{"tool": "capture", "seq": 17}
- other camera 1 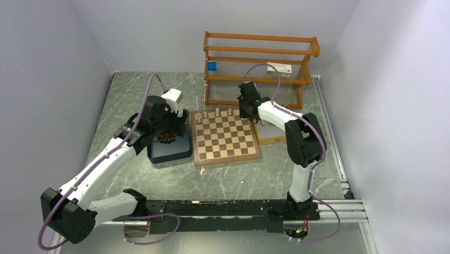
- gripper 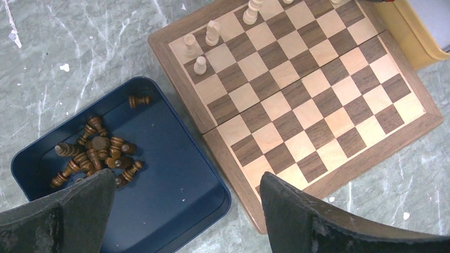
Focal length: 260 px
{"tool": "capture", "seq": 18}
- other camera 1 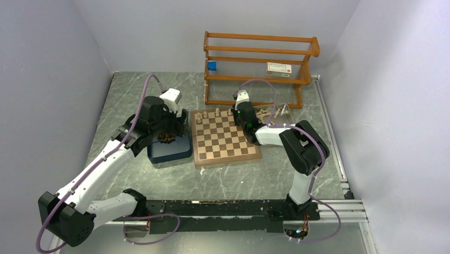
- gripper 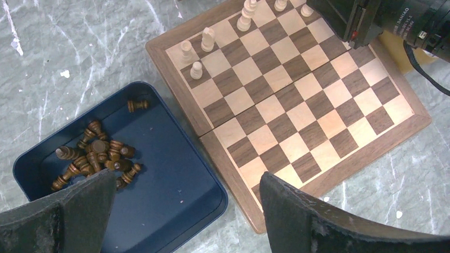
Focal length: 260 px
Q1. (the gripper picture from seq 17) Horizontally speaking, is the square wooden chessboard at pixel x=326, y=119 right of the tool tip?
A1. Yes

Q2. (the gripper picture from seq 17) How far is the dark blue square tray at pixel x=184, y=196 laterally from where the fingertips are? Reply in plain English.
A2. The left/right gap between the gripper fingers and the dark blue square tray at pixel x=184, y=196 measures 0.5 inches left.

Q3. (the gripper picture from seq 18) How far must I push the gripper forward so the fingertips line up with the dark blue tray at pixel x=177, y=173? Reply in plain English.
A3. Moving straight along its axis, the tool tip reaches the level of the dark blue tray at pixel x=177, y=173 after 4.2 inches.

